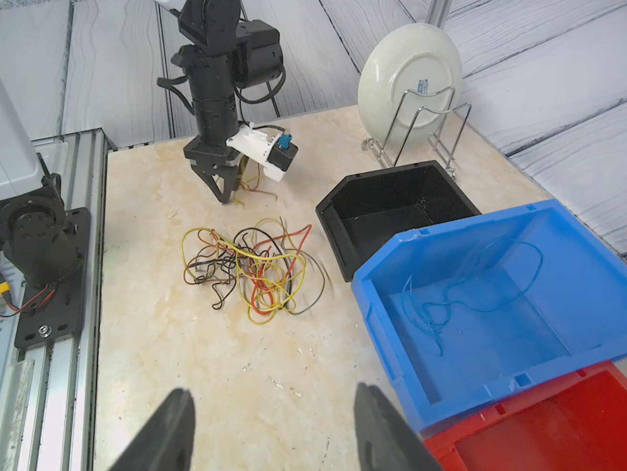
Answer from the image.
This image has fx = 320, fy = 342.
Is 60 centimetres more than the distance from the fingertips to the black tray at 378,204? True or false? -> true
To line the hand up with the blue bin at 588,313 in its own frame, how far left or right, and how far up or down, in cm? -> 32.6 right, 15.2 down
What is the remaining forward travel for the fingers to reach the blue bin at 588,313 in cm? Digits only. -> 19.6
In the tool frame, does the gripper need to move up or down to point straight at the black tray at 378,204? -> down
